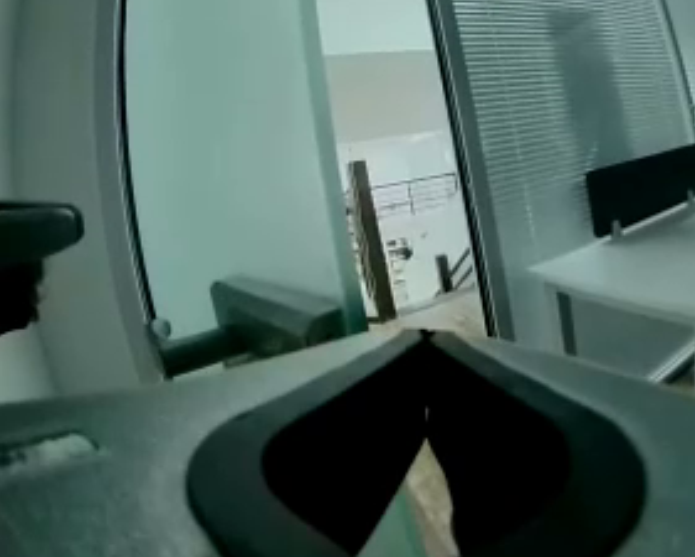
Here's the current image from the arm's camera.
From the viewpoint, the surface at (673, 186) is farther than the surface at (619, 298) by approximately 382 mm.
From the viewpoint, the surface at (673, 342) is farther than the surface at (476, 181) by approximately 319 mm.
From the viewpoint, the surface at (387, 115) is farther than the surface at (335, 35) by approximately 405 mm.
